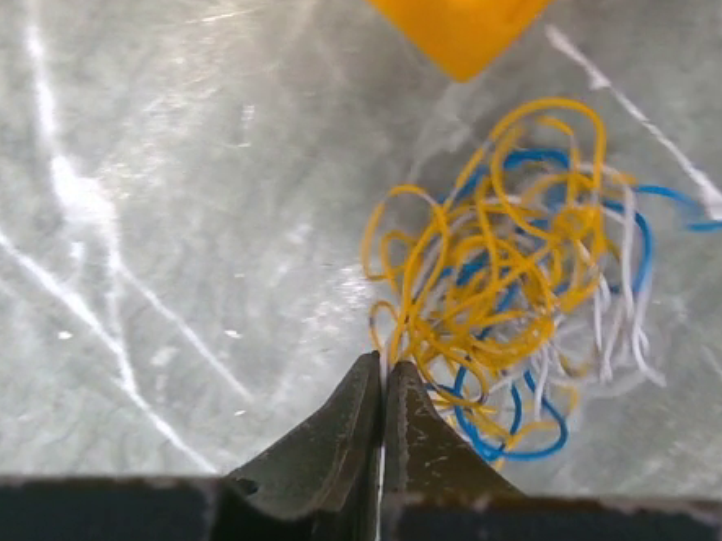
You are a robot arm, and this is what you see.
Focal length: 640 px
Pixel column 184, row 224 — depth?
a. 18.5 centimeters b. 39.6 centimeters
a
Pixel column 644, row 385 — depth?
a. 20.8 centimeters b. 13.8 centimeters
a
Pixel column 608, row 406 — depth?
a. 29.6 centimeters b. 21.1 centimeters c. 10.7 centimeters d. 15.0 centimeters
b
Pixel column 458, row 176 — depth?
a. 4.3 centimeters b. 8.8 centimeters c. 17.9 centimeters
c
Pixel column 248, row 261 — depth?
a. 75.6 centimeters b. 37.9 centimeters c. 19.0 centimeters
c
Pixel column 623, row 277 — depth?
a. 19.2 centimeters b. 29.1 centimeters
a
